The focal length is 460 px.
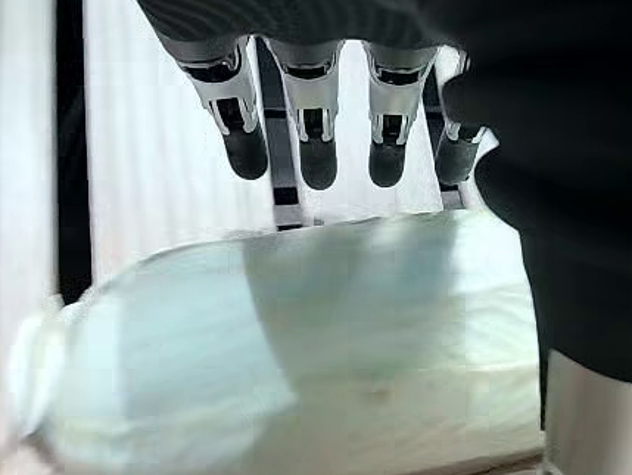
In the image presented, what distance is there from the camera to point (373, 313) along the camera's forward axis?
0.144m

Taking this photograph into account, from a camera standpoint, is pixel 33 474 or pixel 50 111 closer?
pixel 33 474

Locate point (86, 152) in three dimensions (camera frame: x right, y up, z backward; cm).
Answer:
(-9.0, 3.3, -19.6)

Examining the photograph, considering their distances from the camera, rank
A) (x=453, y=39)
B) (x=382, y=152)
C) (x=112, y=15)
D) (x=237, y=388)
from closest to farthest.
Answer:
(x=453, y=39)
(x=237, y=388)
(x=382, y=152)
(x=112, y=15)

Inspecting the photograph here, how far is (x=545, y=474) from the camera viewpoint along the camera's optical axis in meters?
0.088

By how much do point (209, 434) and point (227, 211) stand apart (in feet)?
0.340

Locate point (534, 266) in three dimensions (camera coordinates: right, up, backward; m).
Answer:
(0.035, -0.005, -0.071)

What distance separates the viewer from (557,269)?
66mm

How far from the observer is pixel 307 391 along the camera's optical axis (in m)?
0.126

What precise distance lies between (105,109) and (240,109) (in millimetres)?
91

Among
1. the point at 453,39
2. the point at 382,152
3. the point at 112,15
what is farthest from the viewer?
the point at 112,15

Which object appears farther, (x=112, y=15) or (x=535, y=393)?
(x=112, y=15)

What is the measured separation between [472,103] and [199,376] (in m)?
0.098

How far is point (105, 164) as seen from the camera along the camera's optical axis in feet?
0.654

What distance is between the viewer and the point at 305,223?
0.683 feet

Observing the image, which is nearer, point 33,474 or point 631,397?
point 631,397

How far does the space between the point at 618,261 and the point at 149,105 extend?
0.199 m

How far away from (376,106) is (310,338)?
78 millimetres

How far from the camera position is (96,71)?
21.2 cm

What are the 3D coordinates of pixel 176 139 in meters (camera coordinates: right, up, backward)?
(-0.059, 0.041, -0.211)

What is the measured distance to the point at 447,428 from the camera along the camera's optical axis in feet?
0.424

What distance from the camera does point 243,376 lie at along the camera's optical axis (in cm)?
12.6

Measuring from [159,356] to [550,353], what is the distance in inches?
3.88
